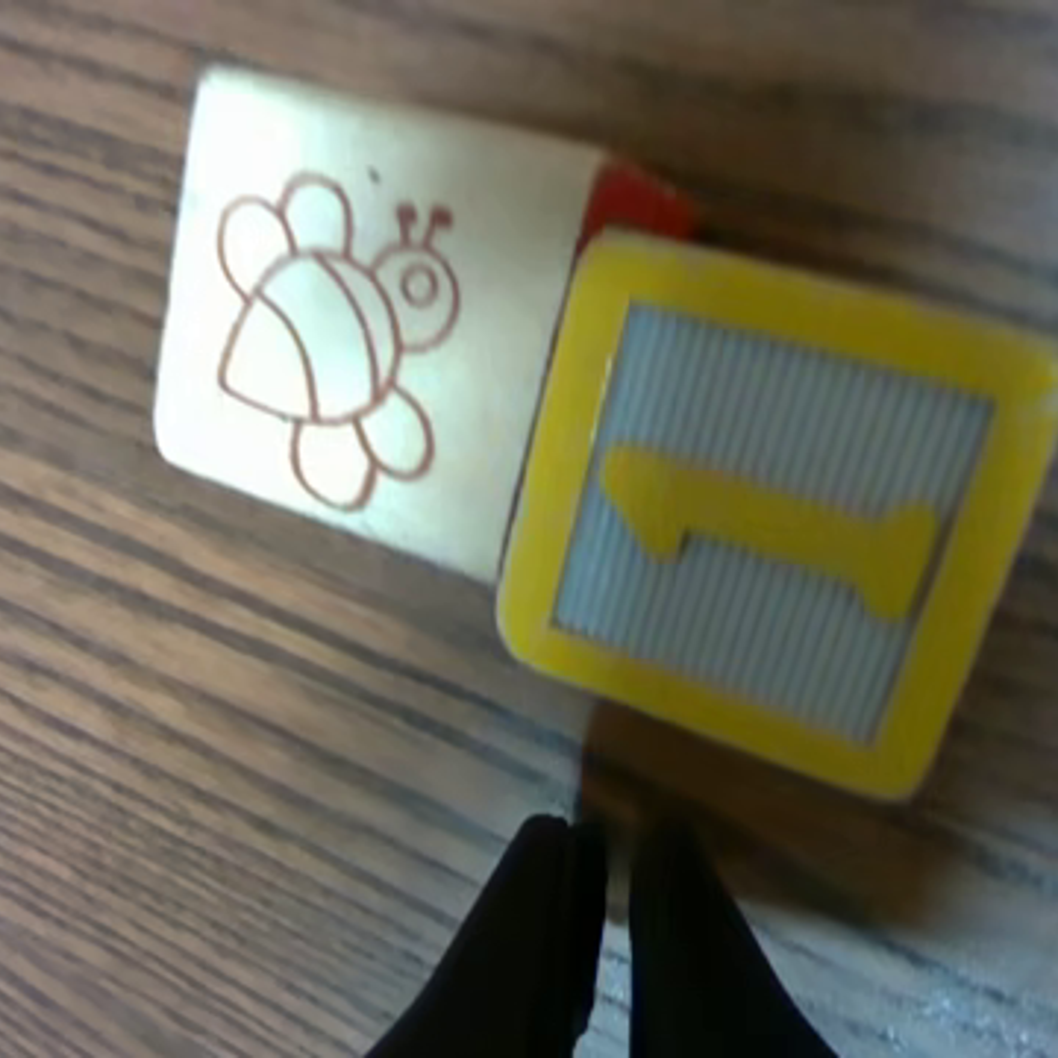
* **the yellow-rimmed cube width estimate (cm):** 3.0
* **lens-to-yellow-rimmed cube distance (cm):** 5.8
